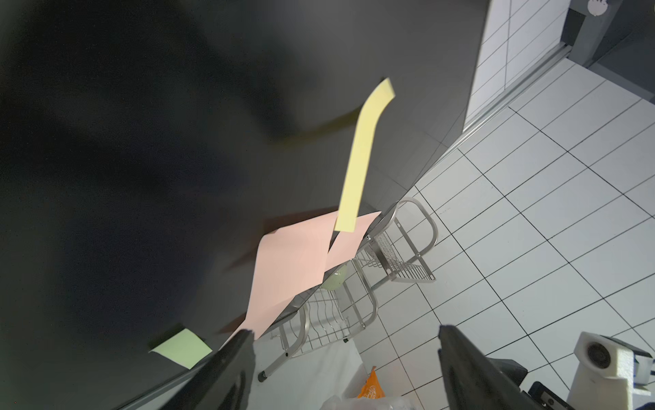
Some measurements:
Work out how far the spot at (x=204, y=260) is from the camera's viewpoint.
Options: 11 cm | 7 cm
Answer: 11 cm
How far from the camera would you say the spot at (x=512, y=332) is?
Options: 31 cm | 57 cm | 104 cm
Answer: 57 cm
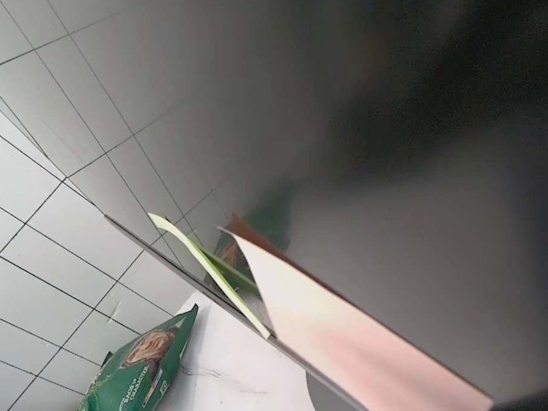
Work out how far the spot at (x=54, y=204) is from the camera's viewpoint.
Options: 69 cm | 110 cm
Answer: 69 cm
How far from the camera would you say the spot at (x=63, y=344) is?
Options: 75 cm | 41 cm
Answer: 75 cm
